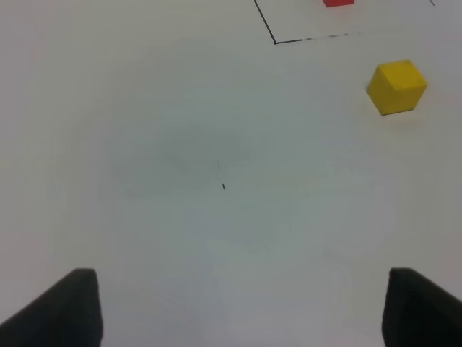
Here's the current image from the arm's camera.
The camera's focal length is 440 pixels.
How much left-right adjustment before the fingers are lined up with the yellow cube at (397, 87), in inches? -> right: 6.4 in
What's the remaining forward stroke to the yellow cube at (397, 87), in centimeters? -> 34.0 cm
